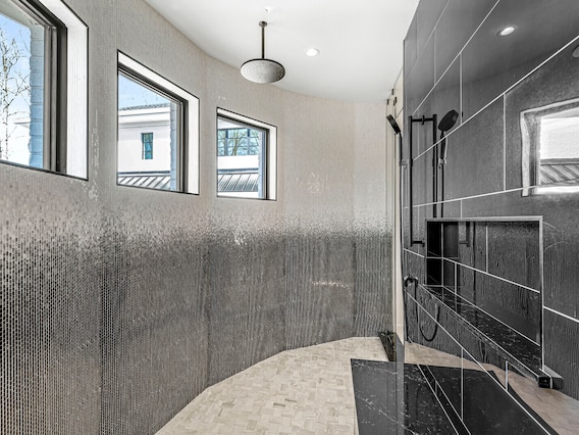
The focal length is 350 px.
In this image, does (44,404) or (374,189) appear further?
(374,189)

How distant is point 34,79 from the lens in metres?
1.55

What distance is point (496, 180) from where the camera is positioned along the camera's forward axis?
1.06 meters

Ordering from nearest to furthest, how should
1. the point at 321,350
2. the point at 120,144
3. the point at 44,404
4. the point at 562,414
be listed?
the point at 562,414
the point at 44,404
the point at 120,144
the point at 321,350

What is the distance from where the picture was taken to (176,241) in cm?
251

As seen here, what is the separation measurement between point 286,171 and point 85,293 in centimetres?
236

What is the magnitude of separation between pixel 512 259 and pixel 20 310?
175cm

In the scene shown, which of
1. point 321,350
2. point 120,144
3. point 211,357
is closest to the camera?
point 120,144

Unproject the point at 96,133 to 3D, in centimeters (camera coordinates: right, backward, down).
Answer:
(-102, -182, -44)

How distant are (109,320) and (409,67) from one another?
2.44m

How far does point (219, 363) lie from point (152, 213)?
145 centimetres

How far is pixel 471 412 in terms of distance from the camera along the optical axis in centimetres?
116

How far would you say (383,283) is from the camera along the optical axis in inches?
153

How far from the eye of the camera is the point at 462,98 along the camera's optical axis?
137 cm

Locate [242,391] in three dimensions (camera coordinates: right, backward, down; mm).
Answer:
(-378, -2783, 1382)

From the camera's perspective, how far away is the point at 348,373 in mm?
3093

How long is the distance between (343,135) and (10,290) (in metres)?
3.33

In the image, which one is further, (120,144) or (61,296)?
(120,144)

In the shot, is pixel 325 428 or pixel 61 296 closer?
pixel 61 296

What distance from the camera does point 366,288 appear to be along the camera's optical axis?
3900mm

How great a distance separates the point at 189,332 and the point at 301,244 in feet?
5.01

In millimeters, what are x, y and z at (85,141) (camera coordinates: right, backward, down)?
(-1026, -1733, -381)

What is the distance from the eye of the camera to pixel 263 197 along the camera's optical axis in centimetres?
356
